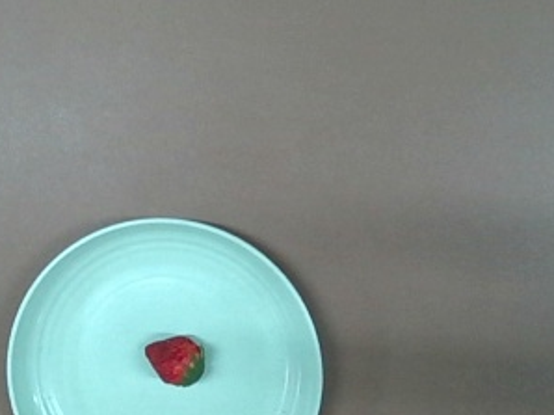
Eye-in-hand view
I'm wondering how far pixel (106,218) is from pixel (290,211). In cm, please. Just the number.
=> 11.8
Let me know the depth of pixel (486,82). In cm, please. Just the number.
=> 46.2
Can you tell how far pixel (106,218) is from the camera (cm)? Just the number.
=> 45.7
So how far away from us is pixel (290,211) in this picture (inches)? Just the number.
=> 18.1
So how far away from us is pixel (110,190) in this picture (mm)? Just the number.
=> 456
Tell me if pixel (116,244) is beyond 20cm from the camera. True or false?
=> true
